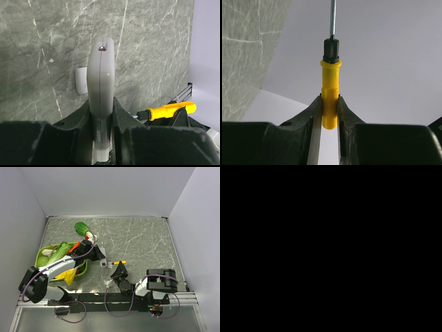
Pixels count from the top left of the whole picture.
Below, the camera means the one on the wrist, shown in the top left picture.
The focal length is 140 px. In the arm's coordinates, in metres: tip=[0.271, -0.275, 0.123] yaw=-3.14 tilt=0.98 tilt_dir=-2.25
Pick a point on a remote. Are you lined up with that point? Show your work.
Remote: at (100, 82)
Spot straight below the gripper: (62, 85)
Gap right in the image ~ -0.044 m (measured in the arm's xy plane; from this camera angle, the point appears right of the landing spot)
Gap up in the image ~ 0.030 m
Image right, in the arm's axes = (cos(yaw), sin(yaw)) = (cos(-3.14), sin(-3.14)) = (-1.000, -0.002)
Image up, in the arm's axes = (-sin(yaw), cos(yaw)) = (0.002, -1.000)
Move = gap right * image right + gap up * image up = -0.044 * (-1.000, -0.002) + 0.030 * (0.002, -1.000) = (0.044, -0.030) m
New position = tip + move = (0.271, -0.275) + (0.044, -0.030) = (0.315, -0.305) m
Length of the move = sqrt(0.044**2 + (-0.030)**2) = 0.053 m
Lined up (within 0.02 m)? 0.053 >= 0.02, so no
